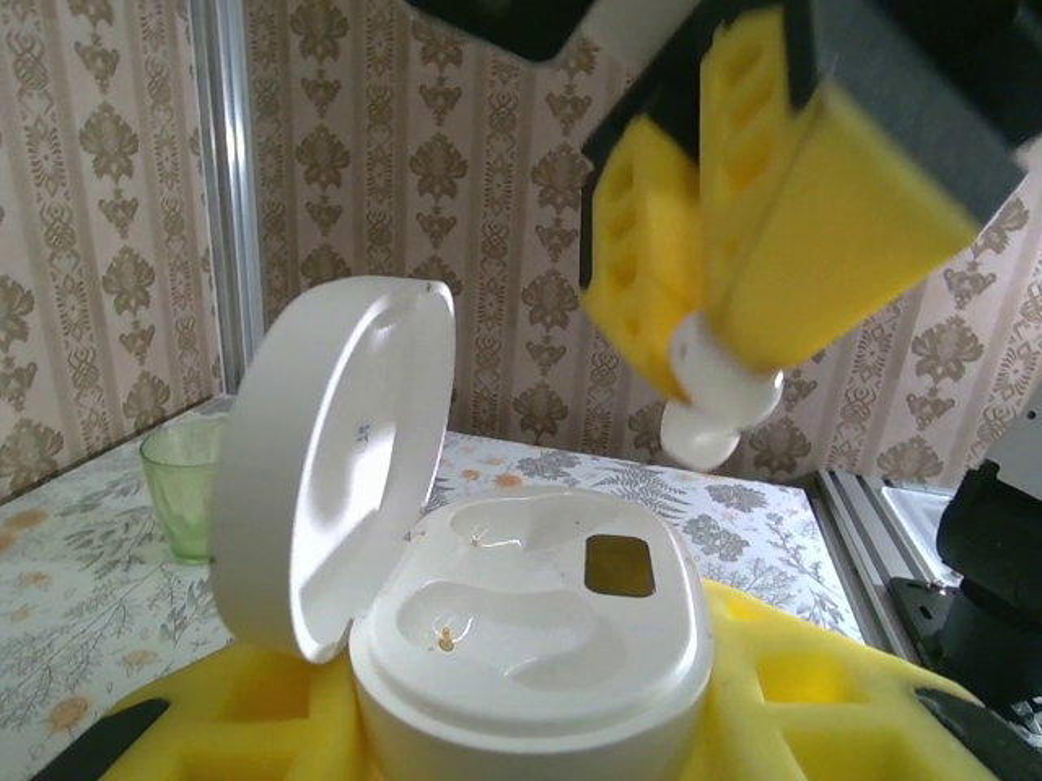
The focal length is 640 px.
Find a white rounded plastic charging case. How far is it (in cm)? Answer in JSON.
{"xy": [526, 633], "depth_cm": 6.7}
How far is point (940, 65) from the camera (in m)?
0.122
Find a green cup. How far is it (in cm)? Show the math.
Position in the image: (179, 454)
Edges: (169, 544), (183, 423)
Apparent span = sqrt((183 - 169)**2 + (544 - 423)**2) = 122 px
Real span ~ 9.3 cm
Depth = focal length * real span / apparent span = 640 * 9.3 / 122 = 48.8 cm
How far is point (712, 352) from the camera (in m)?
0.099
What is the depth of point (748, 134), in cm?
10.0
